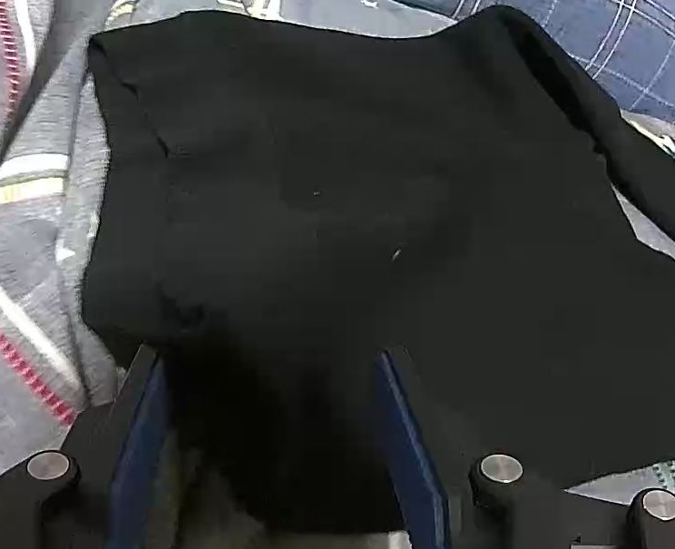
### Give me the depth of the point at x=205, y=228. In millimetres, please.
195 millimetres

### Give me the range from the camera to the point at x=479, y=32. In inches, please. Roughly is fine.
13 inches

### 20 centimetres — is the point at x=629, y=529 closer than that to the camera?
yes

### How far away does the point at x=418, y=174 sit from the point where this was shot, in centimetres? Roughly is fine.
25 centimetres

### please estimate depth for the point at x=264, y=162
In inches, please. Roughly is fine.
9 inches

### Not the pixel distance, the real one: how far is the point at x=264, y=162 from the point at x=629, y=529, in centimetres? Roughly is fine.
19 centimetres

